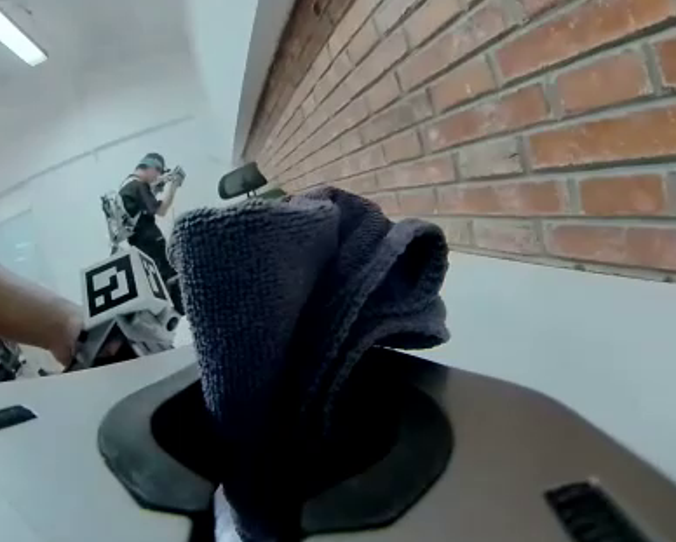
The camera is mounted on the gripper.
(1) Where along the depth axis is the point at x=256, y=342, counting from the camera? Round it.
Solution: 0.07 m
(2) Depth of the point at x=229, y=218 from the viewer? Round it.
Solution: 0.06 m
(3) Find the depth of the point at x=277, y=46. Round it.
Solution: 0.63 m
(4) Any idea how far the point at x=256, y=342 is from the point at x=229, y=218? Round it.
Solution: 0.03 m
